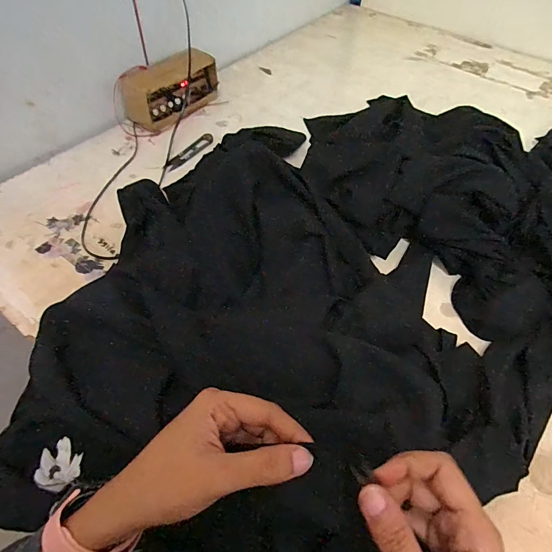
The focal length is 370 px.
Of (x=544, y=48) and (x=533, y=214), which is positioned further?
(x=544, y=48)

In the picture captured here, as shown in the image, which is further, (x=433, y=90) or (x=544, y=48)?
(x=544, y=48)

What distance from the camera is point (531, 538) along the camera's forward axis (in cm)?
33.9

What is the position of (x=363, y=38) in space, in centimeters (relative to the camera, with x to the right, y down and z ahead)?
(23.4, -63.4, 97.6)

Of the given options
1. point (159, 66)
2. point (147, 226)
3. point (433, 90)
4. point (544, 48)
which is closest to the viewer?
point (147, 226)

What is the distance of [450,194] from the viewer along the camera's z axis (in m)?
0.512

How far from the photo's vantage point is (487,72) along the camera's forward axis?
0.861m

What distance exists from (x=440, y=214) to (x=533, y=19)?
2.796ft

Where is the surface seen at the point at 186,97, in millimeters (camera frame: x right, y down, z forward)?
(-173, -344, 708)

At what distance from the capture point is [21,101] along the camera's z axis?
538 mm

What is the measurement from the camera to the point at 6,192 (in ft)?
1.865

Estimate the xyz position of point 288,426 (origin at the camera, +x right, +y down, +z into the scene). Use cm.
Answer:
(0.8, 9.9, 23.9)

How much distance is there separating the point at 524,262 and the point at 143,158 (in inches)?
23.45

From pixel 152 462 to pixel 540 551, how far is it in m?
0.362

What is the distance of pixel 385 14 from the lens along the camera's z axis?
106.1 cm

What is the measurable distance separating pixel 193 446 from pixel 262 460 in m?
0.043

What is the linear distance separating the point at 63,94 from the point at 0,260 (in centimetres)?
29.3

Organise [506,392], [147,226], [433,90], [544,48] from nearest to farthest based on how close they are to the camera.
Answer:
1. [506,392]
2. [147,226]
3. [433,90]
4. [544,48]

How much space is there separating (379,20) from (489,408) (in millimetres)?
1089

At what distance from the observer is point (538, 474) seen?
0.366 metres

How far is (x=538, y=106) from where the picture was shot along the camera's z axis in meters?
0.774

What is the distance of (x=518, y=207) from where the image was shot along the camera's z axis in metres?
0.505
